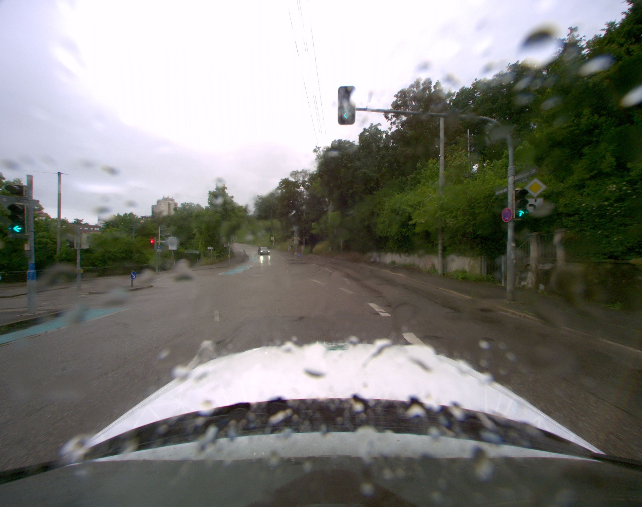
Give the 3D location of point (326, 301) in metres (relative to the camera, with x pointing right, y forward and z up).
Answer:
(0.02, 7.77, -1.58)

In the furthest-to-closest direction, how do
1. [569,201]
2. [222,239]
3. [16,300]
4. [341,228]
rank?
[341,228], [222,239], [16,300], [569,201]

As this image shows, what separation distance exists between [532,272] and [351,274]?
938cm

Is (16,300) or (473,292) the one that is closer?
(473,292)

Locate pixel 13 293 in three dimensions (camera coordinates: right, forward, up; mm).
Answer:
(-16533, 12710, -2188)

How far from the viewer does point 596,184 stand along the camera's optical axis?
21.8 feet

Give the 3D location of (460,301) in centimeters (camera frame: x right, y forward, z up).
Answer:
(429, 765, -155)

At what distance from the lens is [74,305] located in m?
8.74

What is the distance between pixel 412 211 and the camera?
57.4 feet

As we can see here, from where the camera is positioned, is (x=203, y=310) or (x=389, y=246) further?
(x=389, y=246)

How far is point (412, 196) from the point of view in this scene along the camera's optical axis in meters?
17.2

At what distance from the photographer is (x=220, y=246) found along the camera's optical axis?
3509 cm

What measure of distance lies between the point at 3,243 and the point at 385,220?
32804 millimetres

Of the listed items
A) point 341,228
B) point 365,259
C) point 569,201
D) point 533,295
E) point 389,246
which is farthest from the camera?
point 341,228

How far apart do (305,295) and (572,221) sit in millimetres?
8519

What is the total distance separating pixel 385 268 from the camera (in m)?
18.4

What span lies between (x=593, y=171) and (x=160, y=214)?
9380 centimetres

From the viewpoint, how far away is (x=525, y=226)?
1017 cm

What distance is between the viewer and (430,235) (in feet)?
50.9

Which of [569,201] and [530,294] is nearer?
[569,201]

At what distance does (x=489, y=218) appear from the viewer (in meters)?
10.9

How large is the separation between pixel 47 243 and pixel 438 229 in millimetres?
31708

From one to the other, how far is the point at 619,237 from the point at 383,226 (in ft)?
47.7
